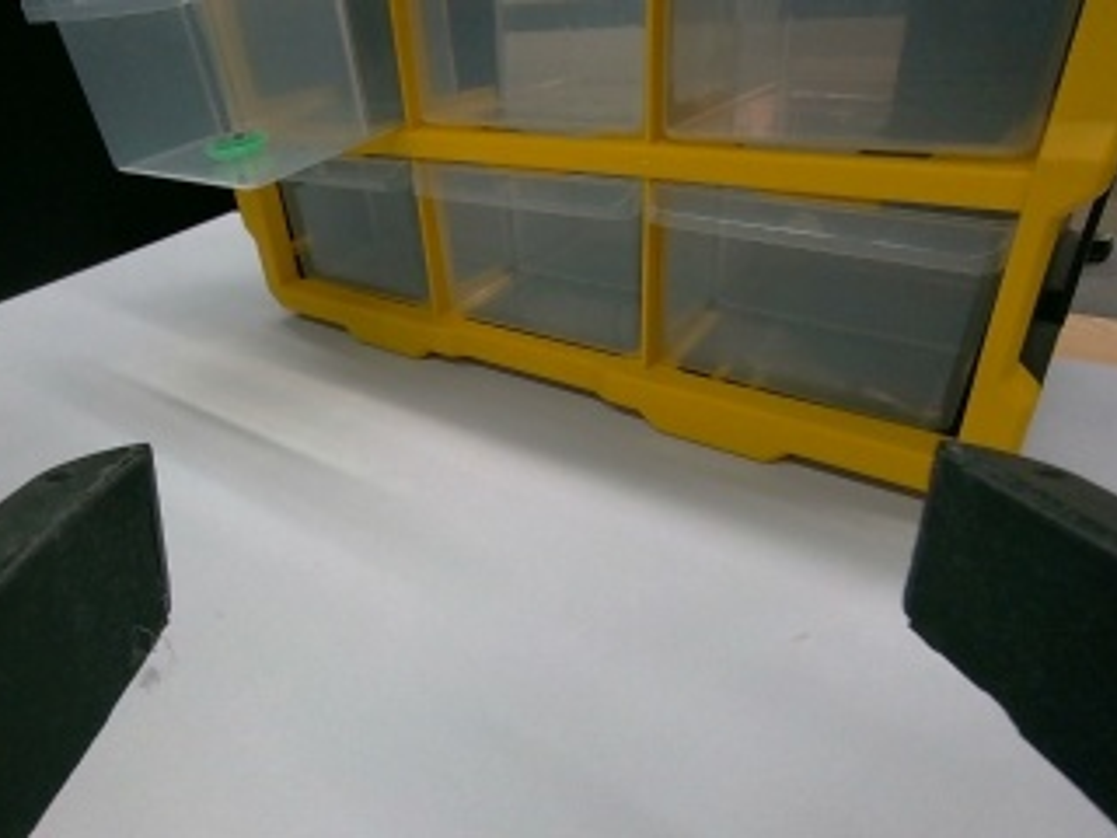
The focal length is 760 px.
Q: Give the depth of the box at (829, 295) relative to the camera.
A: About 10.7in from the camera.
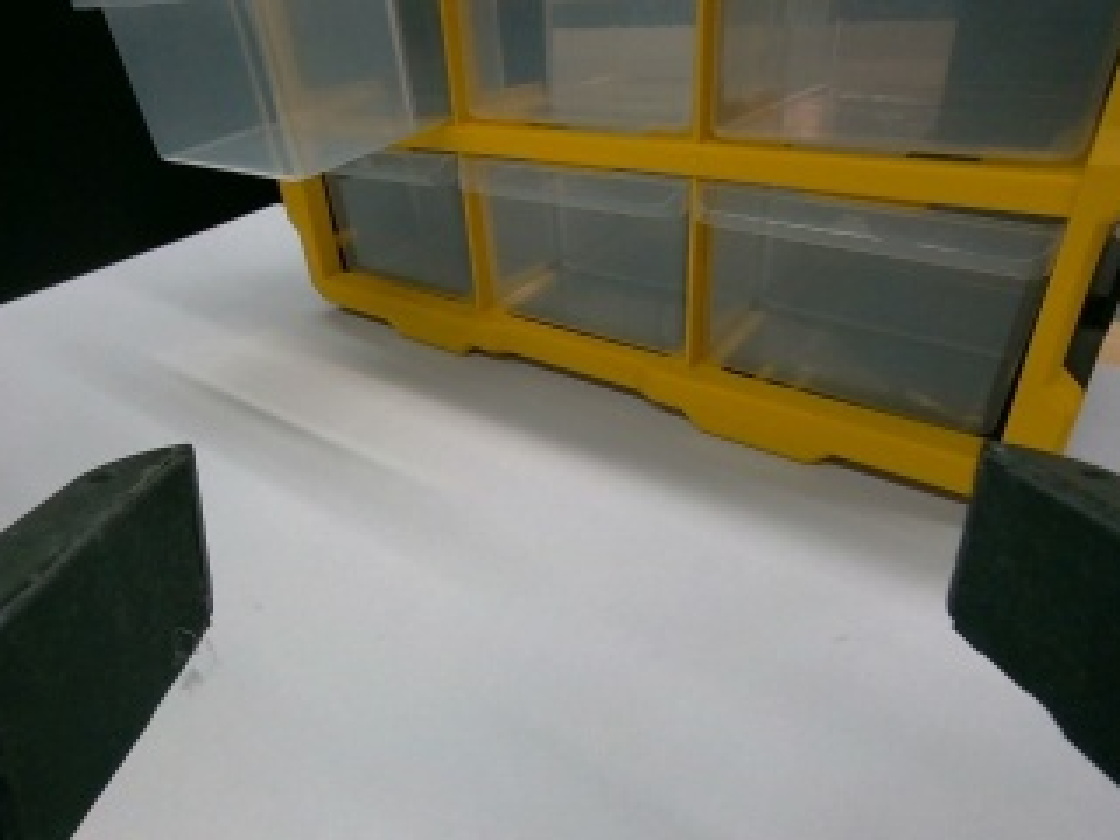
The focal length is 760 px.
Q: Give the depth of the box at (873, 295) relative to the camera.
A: About 10.7in from the camera.
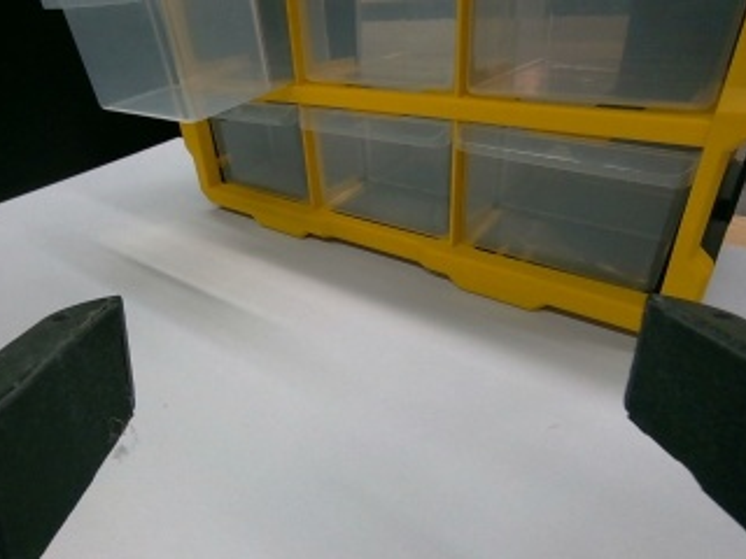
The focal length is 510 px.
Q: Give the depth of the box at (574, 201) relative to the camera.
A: About 10.7in from the camera.
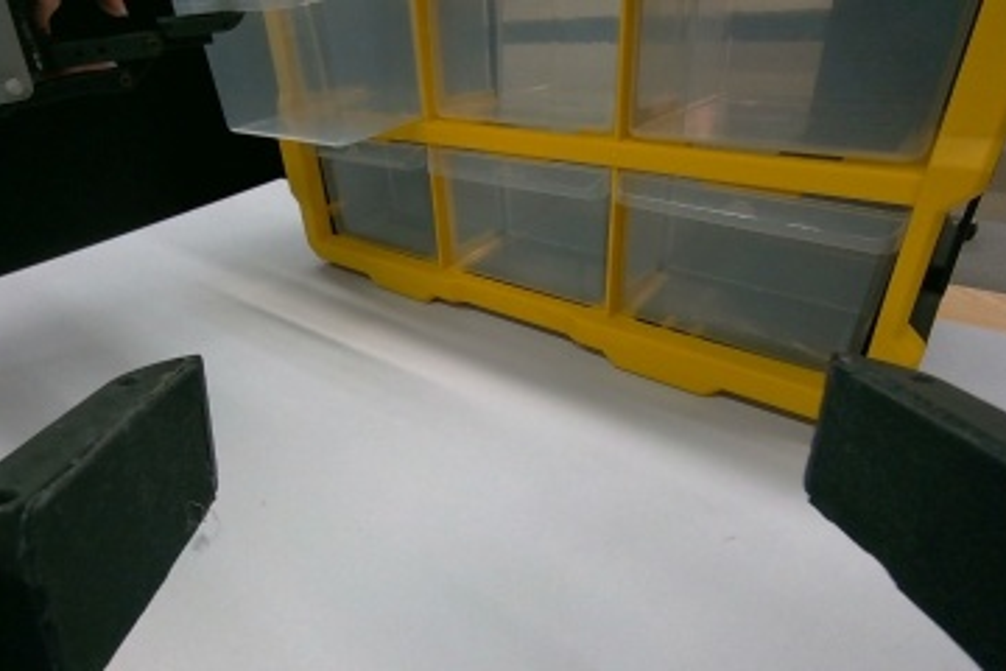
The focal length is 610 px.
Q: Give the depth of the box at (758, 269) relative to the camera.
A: About 10.8in from the camera.
